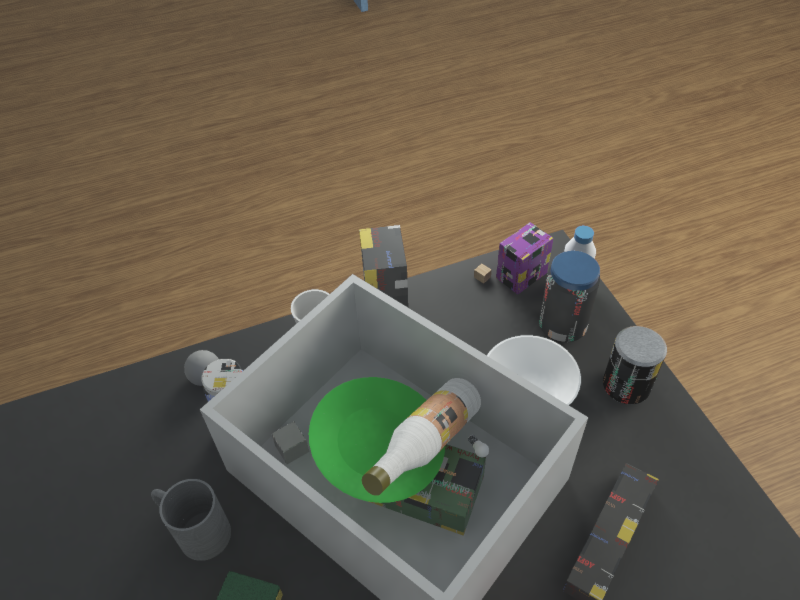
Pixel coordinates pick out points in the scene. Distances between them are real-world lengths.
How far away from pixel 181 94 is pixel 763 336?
2.277m

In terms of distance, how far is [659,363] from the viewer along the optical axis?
3.487ft

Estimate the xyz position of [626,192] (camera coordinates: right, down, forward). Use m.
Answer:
(0.765, -0.363, 2.490)

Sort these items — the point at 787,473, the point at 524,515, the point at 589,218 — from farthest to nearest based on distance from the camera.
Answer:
the point at 589,218
the point at 787,473
the point at 524,515

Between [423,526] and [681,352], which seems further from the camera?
[681,352]

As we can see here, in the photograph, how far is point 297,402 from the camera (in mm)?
1135

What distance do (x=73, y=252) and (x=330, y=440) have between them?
1.714 m

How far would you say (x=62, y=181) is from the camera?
261.3cm

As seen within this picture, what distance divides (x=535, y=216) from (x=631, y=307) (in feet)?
1.506

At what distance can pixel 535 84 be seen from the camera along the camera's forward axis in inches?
114.54

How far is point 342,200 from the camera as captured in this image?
2.506 meters

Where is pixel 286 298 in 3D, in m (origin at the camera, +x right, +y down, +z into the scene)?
(-0.344, -0.005, 2.230)

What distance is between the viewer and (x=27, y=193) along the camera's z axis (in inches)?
101.43

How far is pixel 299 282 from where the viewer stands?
2.270 m

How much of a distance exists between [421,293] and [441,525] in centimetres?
43.1

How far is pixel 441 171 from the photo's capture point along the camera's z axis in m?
2.588
